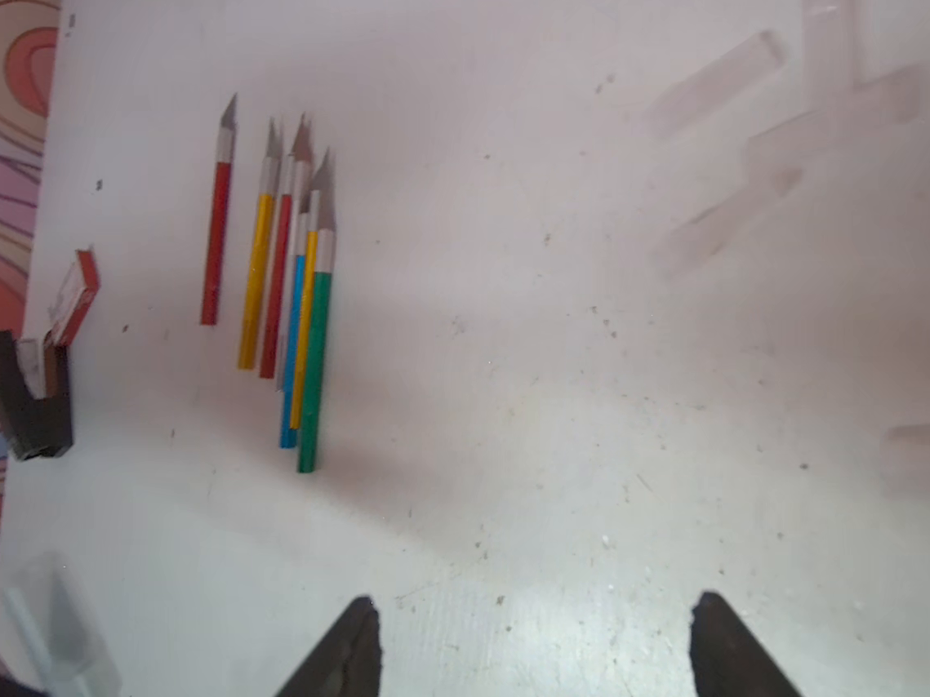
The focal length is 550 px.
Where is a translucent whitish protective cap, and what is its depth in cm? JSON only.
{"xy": [56, 624], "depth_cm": 12.5}
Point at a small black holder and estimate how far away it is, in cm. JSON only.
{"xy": [35, 420], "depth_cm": 42.8}
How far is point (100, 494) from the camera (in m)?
0.405
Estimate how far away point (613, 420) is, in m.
0.191
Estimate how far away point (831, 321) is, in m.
0.157
